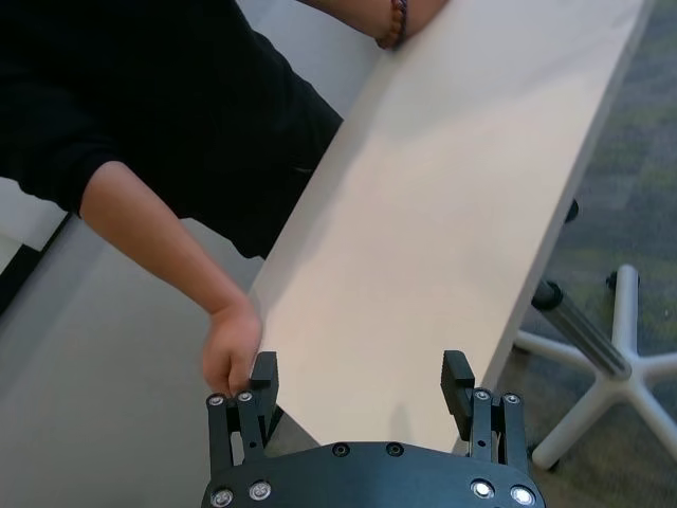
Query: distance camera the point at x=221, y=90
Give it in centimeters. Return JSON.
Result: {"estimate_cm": 61}
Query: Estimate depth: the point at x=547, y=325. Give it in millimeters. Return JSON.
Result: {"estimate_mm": 1062}
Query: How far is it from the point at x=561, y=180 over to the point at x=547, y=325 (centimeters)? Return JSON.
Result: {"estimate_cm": 89}
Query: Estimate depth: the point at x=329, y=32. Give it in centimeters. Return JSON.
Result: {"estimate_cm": 155}
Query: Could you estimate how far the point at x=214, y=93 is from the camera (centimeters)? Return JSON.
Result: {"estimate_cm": 60}
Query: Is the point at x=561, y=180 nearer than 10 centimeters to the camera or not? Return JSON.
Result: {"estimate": false}
